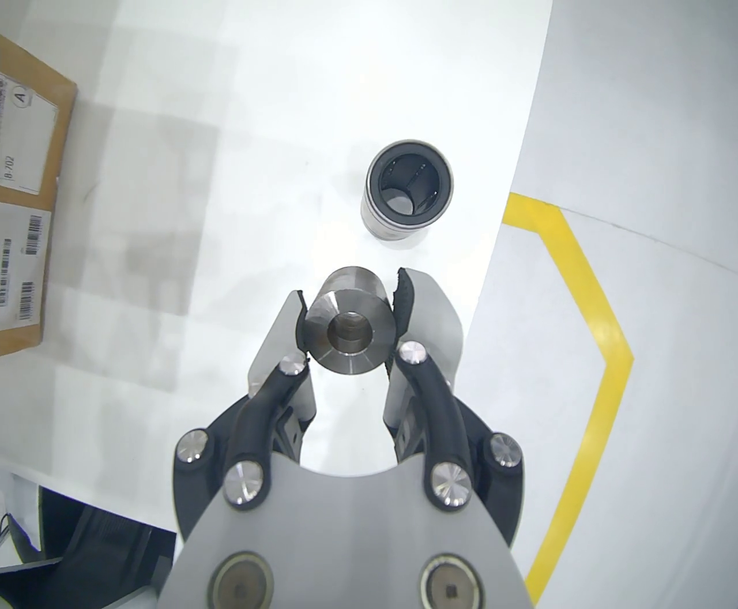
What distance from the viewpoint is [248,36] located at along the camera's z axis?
0.214 metres

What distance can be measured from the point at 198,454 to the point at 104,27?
1.174 feet

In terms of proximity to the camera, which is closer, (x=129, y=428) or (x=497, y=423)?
(x=129, y=428)

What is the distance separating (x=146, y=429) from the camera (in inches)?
9.67

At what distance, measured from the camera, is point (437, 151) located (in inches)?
6.16

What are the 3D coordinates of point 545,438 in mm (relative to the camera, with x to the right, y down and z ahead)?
(641, 493, 880)

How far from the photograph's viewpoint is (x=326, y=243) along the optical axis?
0.230 m

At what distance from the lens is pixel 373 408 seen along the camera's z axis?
244mm

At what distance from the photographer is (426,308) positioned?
9.8 cm

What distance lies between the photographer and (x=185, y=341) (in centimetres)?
23.8

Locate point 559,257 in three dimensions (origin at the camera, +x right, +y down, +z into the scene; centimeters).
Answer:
(65.3, -11.2, 84.6)

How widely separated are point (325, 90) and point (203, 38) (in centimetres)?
11.2

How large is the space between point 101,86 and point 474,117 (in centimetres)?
32.0

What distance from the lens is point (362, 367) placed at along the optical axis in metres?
0.108

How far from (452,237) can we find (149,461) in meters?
0.345

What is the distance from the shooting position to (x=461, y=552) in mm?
47

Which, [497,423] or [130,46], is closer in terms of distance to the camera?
[130,46]

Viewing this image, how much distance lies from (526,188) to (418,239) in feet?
2.696

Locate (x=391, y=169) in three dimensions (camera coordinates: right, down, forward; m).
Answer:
(0.022, -0.080, 0.177)

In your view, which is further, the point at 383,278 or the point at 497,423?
the point at 497,423

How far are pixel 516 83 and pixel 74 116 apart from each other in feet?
1.256
